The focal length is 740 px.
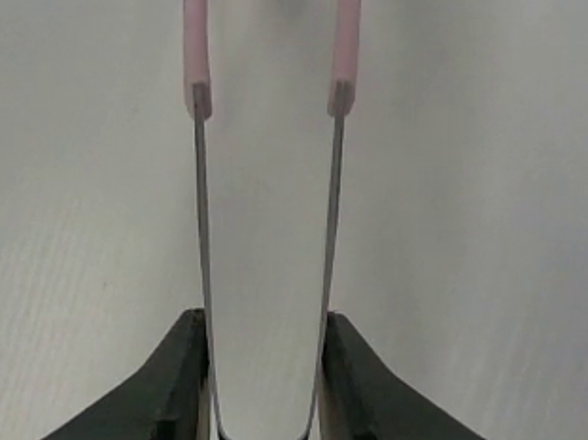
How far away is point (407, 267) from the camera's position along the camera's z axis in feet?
0.73

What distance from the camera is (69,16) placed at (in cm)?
23.4

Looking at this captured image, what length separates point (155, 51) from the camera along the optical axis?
0.759 feet

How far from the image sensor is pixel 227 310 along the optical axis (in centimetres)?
22.6

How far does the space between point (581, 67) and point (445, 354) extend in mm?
95

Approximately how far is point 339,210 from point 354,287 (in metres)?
0.02

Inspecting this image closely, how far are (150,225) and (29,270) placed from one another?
4.1 centimetres

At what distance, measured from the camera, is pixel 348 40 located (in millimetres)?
228

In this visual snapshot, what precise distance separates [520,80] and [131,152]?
121 millimetres

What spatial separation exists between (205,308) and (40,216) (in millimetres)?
60

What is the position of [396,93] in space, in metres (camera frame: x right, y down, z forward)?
(0.031, -0.038, 0.227)

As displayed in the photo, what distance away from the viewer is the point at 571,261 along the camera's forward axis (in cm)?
22.2

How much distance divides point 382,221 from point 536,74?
64 mm

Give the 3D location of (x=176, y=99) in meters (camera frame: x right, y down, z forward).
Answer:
(-0.037, -0.038, 0.230)

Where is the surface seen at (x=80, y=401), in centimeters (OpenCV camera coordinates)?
(-6.6, 5.6, 22.7)

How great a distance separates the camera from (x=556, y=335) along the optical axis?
221 mm

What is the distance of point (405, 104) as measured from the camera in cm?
22.7

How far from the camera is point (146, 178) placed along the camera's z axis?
23.0 centimetres
